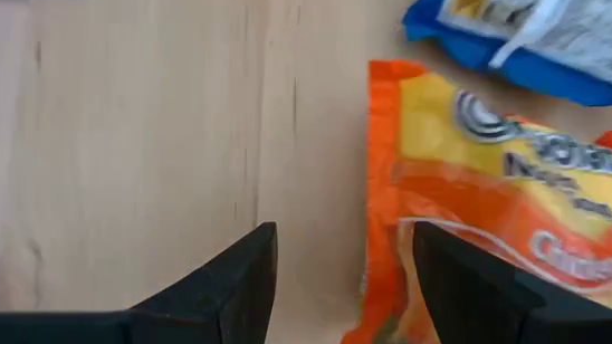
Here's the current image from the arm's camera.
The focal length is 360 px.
foreground pick, the spot at (76, 212) vs the spot at (418, 293): the spot at (418, 293)
front-most of the spot at (493, 44), the orange packet at pixel (497, 211): the orange packet at pixel (497, 211)
the spot at (564, 110) vs the spot at (545, 175) nearer camera: the spot at (545, 175)
